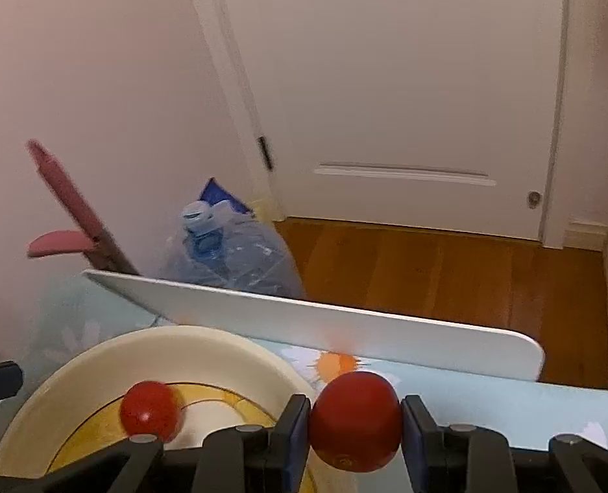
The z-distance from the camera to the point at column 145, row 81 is 0.966 m.
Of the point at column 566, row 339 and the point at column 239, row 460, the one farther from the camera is the point at column 566, row 339.
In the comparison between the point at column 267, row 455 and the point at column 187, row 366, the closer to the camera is the point at column 267, row 455.
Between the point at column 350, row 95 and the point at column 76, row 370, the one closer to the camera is the point at column 76, row 370.
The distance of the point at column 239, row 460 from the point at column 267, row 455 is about 0.013 m.
